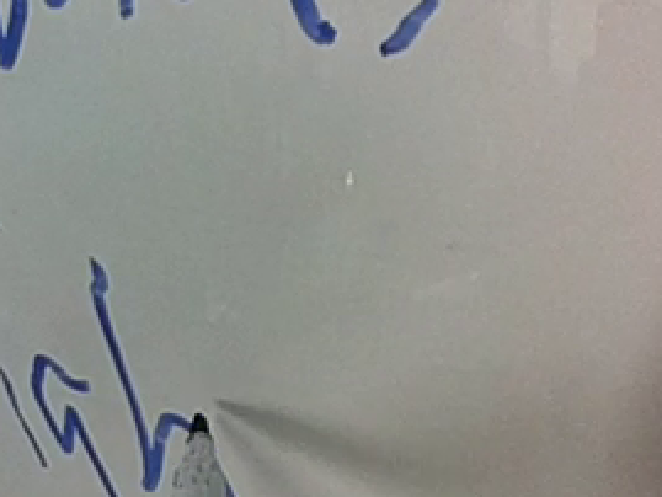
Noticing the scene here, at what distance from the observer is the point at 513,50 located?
0.328ft

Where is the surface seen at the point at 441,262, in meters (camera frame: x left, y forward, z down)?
(-0.015, 0.118, 0.002)

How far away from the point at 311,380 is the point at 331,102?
4.8 centimetres

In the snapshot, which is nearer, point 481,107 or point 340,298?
point 481,107

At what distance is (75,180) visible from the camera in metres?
0.141

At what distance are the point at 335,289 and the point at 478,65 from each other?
42mm

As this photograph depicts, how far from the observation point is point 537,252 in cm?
11.1

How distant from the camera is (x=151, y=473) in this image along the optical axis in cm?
17.0

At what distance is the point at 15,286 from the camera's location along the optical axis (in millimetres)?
162

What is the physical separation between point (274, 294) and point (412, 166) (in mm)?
34

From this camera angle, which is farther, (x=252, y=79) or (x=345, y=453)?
(x=345, y=453)

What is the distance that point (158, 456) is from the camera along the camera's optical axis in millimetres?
166

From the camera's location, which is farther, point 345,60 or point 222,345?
point 222,345

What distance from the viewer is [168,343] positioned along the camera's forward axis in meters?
0.149

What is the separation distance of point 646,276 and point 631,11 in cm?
3.4

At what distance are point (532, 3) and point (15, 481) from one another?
169 millimetres

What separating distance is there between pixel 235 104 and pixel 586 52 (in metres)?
0.051

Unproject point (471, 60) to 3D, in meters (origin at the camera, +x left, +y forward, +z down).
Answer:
(-0.018, 0.103, -0.023)

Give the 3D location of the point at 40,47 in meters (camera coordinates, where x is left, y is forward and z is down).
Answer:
(0.047, 0.131, -0.033)

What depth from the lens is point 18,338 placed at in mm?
170

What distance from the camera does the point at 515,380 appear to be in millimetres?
121
